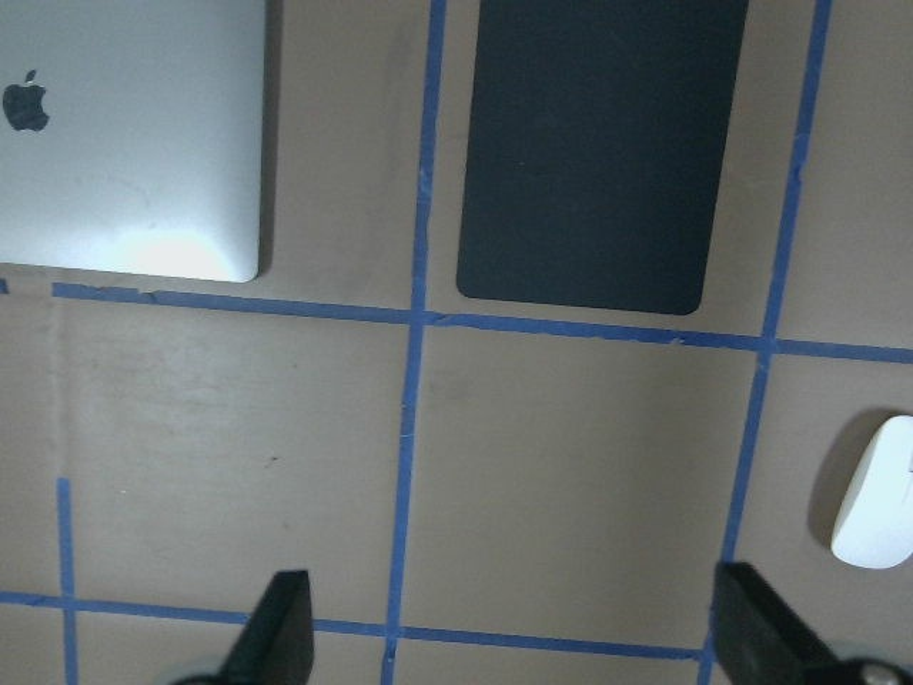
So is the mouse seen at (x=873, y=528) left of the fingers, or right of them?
right

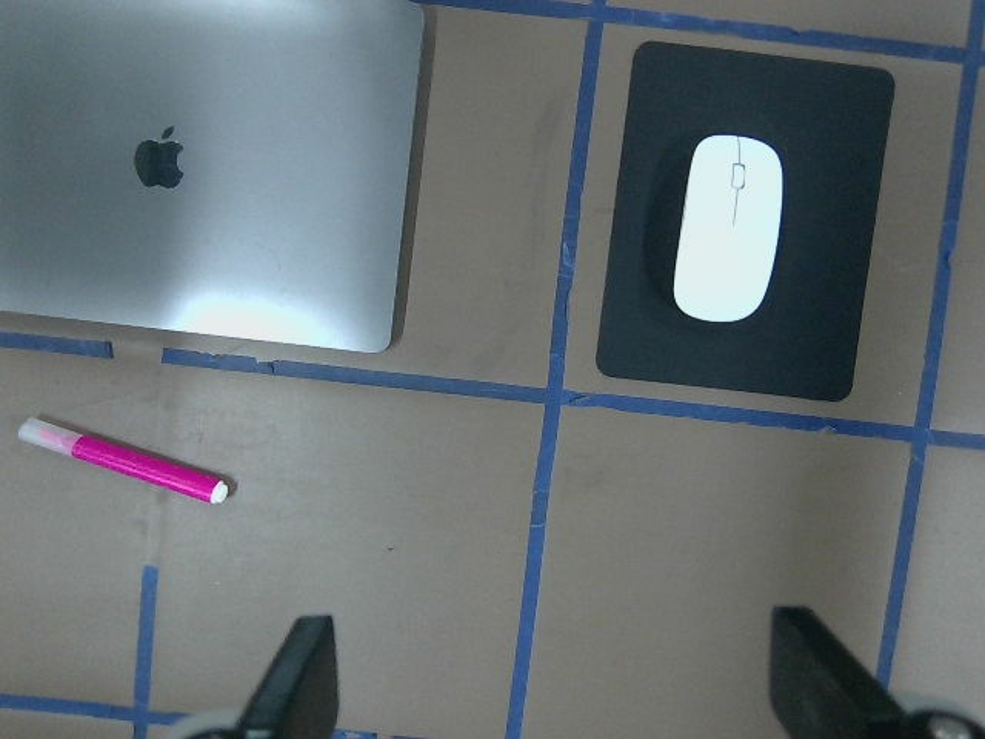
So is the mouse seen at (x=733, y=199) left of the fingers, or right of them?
right

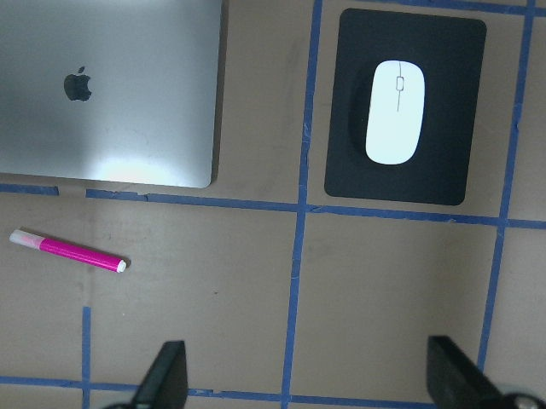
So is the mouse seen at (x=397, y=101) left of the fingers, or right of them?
right

